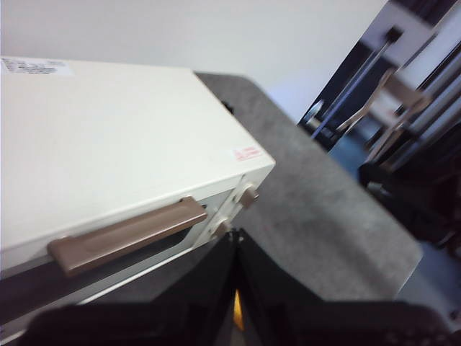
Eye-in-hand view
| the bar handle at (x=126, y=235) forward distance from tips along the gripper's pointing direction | 12.1 cm. |
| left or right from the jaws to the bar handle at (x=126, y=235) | Left. |
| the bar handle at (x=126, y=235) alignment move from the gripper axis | 8.8 cm to the left and 6.6 cm down. |
